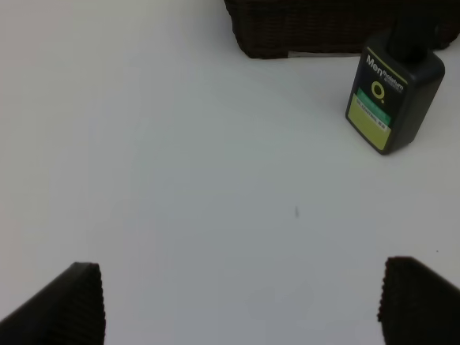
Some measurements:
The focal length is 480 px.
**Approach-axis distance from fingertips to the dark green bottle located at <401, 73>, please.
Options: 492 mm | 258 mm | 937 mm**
258 mm

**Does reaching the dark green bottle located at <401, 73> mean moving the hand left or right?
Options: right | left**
right

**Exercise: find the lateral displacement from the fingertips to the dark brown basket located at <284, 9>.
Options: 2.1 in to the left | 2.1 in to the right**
2.1 in to the right

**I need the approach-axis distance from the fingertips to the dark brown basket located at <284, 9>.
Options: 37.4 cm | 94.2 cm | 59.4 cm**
37.4 cm

